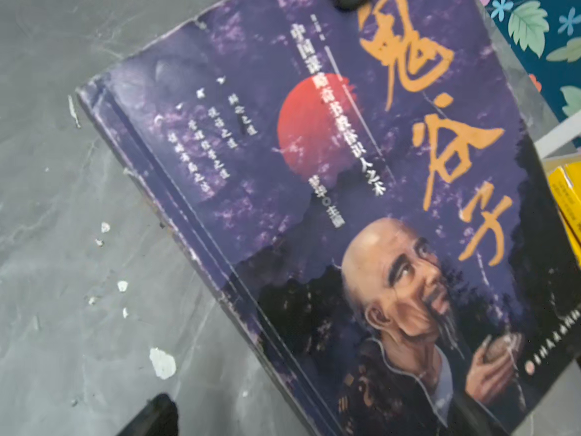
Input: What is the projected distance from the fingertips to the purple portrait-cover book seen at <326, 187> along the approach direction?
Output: 2.3 in
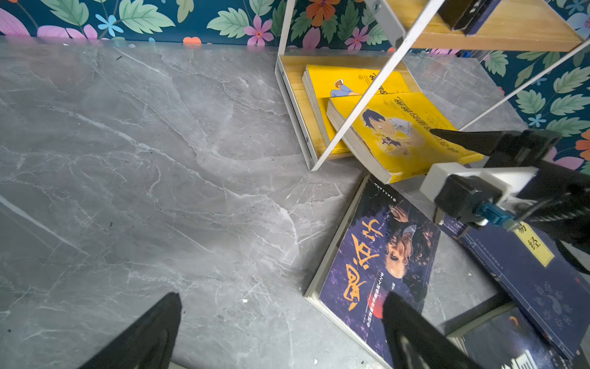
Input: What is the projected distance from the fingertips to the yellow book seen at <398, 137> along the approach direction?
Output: 8.6 in
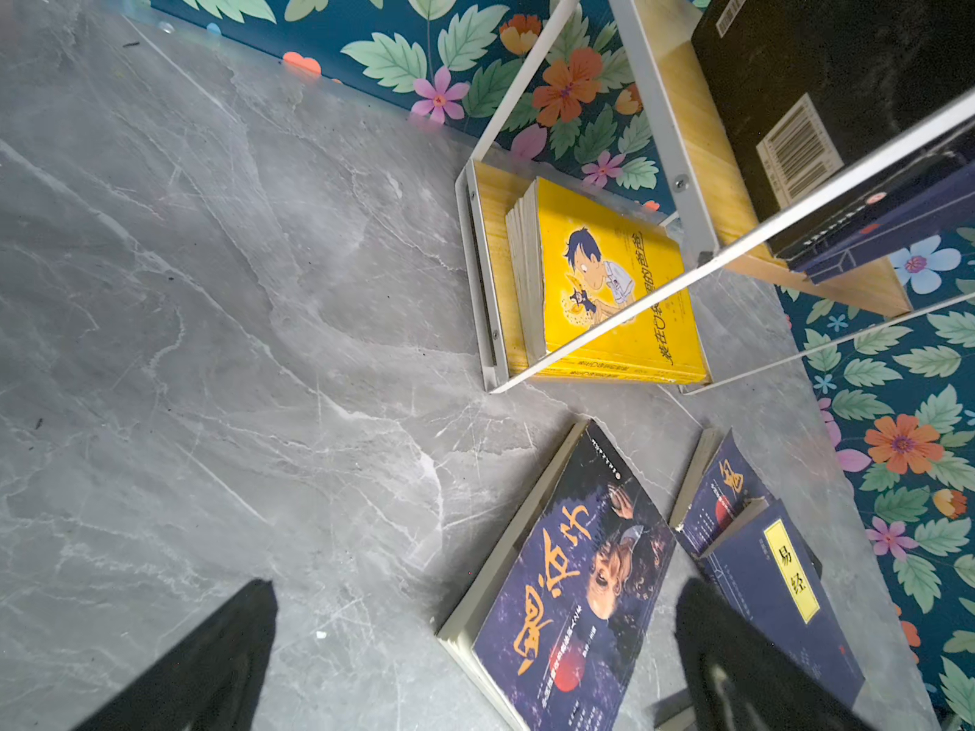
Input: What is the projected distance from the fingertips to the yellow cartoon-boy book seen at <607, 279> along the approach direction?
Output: 12.0 in
